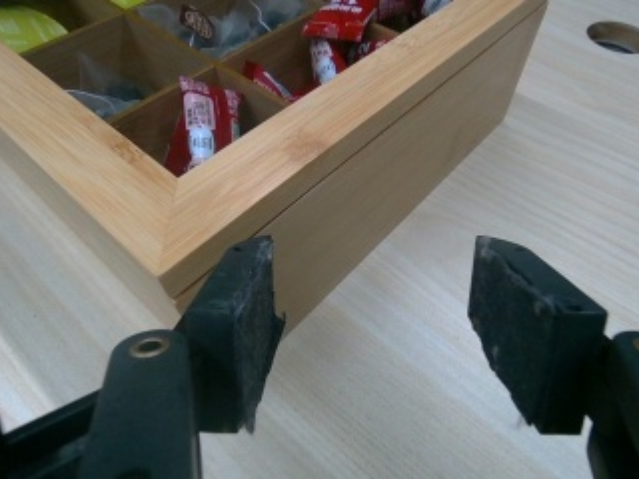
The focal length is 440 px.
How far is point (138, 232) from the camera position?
0.372 ft

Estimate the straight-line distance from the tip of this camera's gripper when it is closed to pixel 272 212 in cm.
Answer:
3.4

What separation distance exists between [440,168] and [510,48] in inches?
2.62

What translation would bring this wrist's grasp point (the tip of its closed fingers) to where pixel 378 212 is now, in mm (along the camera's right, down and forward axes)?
(13, -18, 81)

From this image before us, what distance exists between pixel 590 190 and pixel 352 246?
0.147 metres

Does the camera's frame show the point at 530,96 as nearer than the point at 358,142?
No

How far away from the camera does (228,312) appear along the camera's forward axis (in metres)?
0.067

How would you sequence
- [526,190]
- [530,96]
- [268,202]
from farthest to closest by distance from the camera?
[530,96] → [526,190] → [268,202]

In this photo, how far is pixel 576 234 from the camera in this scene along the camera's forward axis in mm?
218

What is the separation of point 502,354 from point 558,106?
0.840 feet

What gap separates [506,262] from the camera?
0.271ft

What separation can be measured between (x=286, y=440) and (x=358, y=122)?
0.389 ft

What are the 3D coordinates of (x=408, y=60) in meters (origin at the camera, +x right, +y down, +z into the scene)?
(0.033, -0.067, 0.161)

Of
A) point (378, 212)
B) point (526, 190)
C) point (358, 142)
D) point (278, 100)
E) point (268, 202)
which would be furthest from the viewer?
point (526, 190)

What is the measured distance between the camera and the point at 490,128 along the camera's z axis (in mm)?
260

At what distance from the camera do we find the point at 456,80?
18.0cm

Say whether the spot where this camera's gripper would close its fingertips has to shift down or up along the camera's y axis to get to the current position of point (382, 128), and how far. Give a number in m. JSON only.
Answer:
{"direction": "up", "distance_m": 0.046}

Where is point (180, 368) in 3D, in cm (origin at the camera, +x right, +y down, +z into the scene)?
(-1.9, 1.8, 6.1)

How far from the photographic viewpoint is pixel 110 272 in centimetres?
21.1

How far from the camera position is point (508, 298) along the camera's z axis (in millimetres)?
81

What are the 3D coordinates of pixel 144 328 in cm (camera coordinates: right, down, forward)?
(-7.6, 3.9, 19.3)

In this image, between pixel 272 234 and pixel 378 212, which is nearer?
pixel 272 234

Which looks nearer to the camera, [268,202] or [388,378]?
[268,202]

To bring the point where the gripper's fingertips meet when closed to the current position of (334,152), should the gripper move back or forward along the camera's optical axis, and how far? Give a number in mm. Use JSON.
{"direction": "forward", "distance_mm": 24}

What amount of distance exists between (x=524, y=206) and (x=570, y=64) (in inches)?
6.09

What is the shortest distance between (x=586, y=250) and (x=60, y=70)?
266 millimetres

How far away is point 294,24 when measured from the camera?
202 mm
